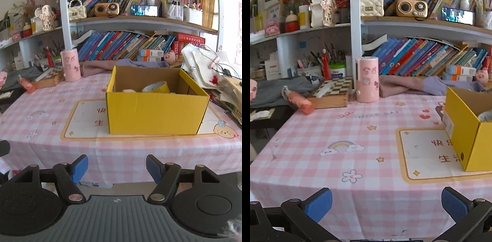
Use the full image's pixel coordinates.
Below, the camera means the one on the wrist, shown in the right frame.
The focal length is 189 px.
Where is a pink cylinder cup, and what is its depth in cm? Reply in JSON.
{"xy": [367, 83], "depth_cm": 63.4}
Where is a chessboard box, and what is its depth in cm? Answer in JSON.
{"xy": [332, 93], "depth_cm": 62.7}
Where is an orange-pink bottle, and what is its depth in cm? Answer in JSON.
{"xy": [300, 101], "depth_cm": 58.0}
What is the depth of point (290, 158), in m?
0.400
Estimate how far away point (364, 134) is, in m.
0.491
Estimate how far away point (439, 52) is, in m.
0.806
